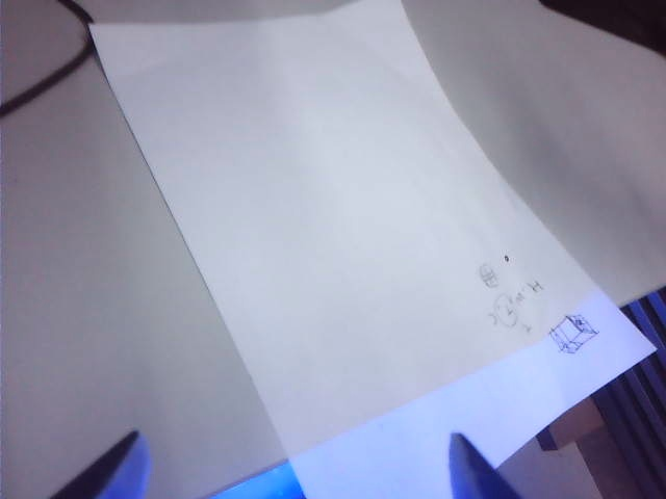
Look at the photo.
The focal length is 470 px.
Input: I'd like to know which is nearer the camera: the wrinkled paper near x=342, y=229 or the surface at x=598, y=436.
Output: Looks like the wrinkled paper near x=342, y=229.
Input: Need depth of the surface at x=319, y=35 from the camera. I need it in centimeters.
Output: 31.2 centimeters, roughly.
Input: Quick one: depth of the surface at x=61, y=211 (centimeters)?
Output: Approximately 20.7 centimeters.
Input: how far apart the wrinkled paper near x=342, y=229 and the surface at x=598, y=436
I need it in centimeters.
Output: 111.6 centimeters or so.
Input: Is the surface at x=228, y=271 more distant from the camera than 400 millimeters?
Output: no
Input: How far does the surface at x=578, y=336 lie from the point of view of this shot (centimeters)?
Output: I'd say 27.7 centimeters.
